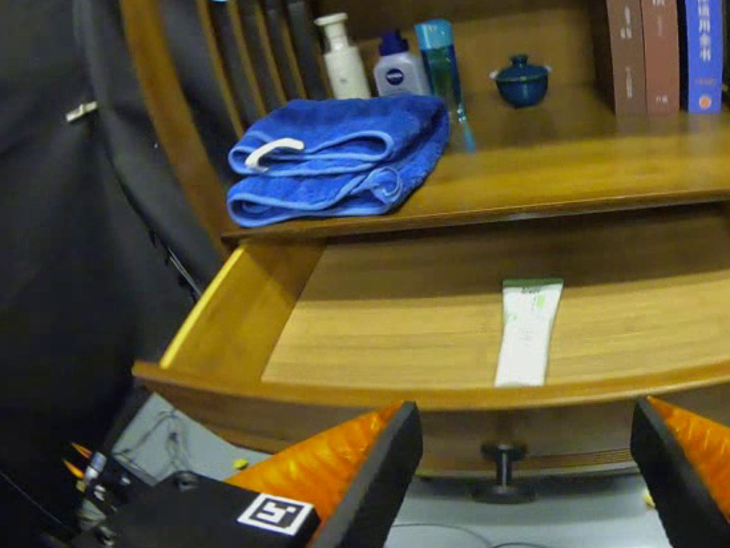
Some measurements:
At what distance from the camera does the small blue lidded pot at 520,81 appear? Use inches. Round it. Don't use digits.
Answer:
seventeen inches
How far away from the viewer does the white tube at 527,331 sit? Use inches. Round it. Don't use digits.
Answer:
thirteen inches
How much deeper does the point at 347,75 sit in the image than the point at 458,381? Use inches. Round it. Don't use digits.
Answer:
six inches
Checking: how far is the point at 689,127 from the small blue lidded pot at 520,81? Use inches. Round it. Don't use digits.
Answer:
eight inches
Which one is deeper in the image, the point at 253,353 or the point at 722,395?
Answer:
the point at 253,353
Along the viewing direction, how far away is the folded blue towel at 337,158? Use inches. Round it. Don't use digits.
Answer:
fourteen inches
